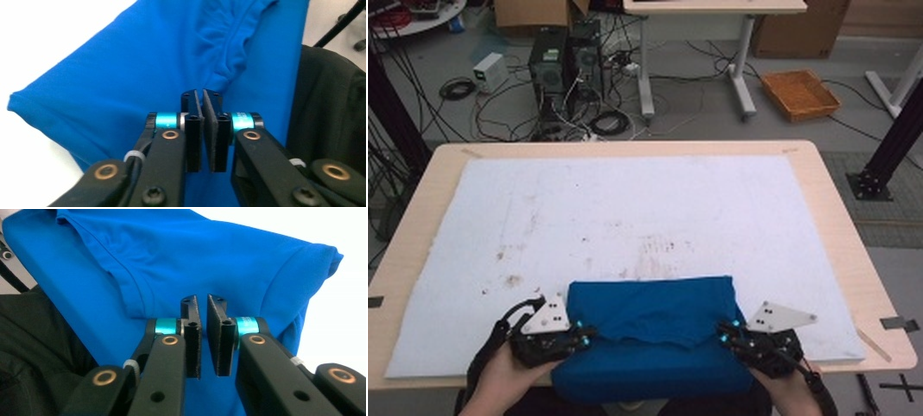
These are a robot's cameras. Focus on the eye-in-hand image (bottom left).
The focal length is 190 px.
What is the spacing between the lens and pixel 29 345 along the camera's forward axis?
0.29m

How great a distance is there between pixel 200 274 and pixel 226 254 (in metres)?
0.03

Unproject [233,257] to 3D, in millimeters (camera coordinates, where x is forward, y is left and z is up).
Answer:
(175, -47, 51)

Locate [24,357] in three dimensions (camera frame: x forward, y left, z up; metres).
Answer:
(0.277, 0.236, -0.068)

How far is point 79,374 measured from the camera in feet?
1.07

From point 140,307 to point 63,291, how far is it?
0.08m

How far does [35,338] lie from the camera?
306 mm

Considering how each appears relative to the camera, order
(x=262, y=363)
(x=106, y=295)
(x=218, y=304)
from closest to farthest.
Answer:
(x=262, y=363) < (x=218, y=304) < (x=106, y=295)

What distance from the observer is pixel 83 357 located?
1.099 ft

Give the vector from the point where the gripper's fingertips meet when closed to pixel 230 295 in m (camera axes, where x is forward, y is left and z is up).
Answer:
(0.051, -0.032, 0.021)

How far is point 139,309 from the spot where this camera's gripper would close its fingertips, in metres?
0.06

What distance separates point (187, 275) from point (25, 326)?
11.94 inches

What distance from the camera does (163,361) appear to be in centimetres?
6.1

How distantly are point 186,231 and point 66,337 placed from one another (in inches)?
11.06

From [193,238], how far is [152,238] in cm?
4.2

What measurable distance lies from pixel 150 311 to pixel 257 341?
0.09 meters

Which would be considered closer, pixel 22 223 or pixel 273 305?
pixel 273 305

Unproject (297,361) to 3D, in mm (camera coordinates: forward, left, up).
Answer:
(67, -41, -18)

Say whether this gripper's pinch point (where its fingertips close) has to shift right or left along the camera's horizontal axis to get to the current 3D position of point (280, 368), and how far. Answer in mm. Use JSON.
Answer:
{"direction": "right", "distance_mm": 21}

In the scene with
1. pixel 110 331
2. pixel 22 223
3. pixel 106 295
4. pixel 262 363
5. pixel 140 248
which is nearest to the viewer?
pixel 262 363

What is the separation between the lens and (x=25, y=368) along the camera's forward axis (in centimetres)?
26.1

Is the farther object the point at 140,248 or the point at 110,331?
the point at 140,248

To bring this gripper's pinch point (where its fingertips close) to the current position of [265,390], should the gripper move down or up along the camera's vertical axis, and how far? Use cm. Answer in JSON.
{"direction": "down", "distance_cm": 1.6}

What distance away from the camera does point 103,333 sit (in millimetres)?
143

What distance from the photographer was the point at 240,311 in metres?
0.16

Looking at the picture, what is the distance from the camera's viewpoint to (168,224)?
204 millimetres

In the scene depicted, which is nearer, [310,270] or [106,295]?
[310,270]
